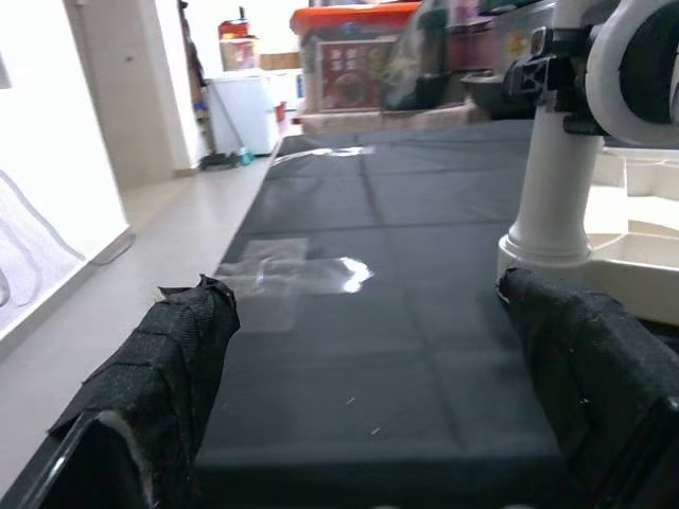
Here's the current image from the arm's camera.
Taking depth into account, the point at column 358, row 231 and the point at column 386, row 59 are 39.8 inches apart.
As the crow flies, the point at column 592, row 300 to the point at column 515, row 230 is 8.8 inches.
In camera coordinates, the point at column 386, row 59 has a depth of 49.4 inches.
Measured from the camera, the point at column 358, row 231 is 16.6 inches away.
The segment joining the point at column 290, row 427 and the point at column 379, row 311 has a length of 4.4 inches.
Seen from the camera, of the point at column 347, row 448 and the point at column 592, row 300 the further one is the point at column 347, row 448.
